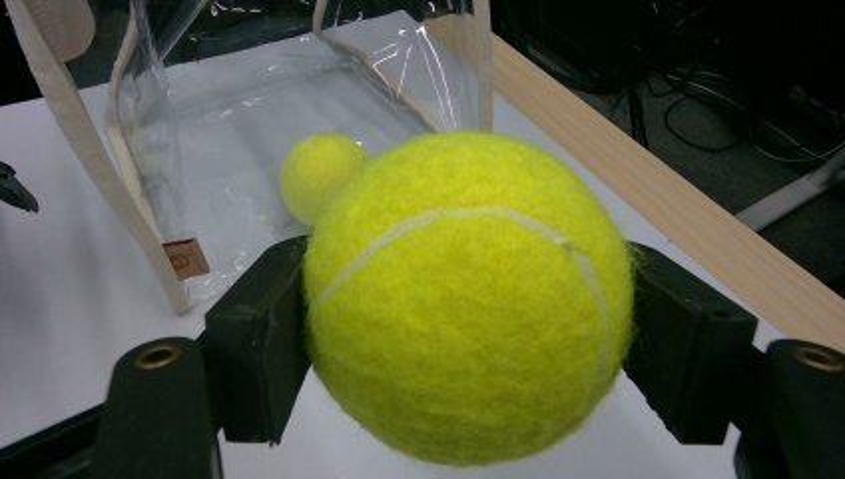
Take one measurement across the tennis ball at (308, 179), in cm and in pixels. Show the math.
Real span ≈ 6.0 cm
Endpoints: (287, 205), (344, 135)
Apparent span = √((344 − 287)² + (205 − 135)²) = 90 px
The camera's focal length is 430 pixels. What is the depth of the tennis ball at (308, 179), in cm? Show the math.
Distance = focal length × real span / apparent span = 430 × 6.0 / 90 = 28.7 cm
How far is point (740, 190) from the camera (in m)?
1.299
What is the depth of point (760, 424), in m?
0.063
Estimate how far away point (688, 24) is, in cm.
156.5
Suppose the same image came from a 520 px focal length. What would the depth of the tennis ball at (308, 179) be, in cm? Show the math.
Distance = focal length × real span / apparent span = 520 × 6.0 / 90 = 34.7 cm
